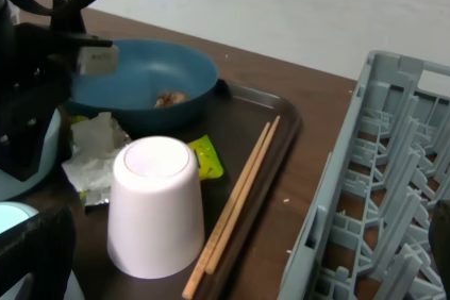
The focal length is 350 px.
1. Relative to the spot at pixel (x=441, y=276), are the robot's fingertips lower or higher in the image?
higher
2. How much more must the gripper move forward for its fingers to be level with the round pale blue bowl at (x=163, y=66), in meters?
0.404 meters
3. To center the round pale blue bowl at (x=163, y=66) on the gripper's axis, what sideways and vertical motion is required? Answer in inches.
left 5.3 inches, down 3.2 inches
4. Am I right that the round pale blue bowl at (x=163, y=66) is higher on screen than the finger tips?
yes
